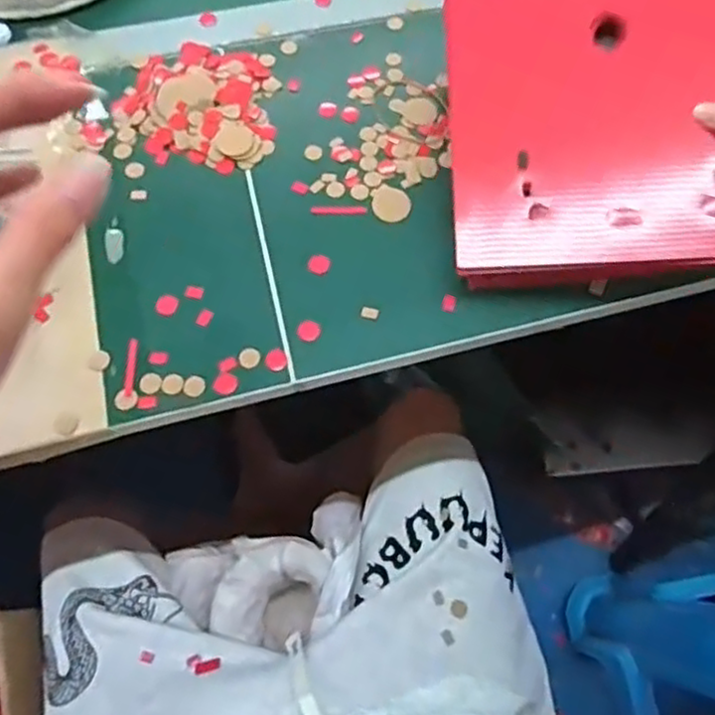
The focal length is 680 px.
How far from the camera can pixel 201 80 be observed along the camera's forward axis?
0.529 m

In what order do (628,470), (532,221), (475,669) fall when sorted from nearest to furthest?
(532,221) → (475,669) → (628,470)

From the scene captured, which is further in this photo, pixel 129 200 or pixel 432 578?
pixel 432 578

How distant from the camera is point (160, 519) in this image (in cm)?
88.5

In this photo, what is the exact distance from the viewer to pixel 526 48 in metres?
0.454

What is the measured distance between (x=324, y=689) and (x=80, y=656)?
201mm

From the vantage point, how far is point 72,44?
1.795ft

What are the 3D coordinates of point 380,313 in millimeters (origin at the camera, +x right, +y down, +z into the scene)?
(16, -31, 468)

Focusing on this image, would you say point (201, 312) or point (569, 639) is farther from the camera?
point (569, 639)

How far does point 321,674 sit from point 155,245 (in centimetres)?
35.6

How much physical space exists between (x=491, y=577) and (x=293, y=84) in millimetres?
451

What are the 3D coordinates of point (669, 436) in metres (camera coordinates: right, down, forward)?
(0.454, 0.113, 0.972)

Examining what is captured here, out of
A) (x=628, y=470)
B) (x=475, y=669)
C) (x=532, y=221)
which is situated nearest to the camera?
(x=532, y=221)

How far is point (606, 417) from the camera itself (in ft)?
3.339

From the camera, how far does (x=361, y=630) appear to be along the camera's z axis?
579 millimetres

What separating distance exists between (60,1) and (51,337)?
0.987 ft

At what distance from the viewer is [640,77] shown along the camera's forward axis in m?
0.458

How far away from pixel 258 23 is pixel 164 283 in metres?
0.247

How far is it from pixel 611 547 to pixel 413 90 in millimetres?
861

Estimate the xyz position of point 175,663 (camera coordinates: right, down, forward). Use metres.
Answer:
(-0.145, 0.245, 0.579)

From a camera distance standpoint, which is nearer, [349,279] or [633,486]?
[349,279]

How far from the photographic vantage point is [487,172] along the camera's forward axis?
1.477ft

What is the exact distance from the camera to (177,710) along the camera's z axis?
559mm
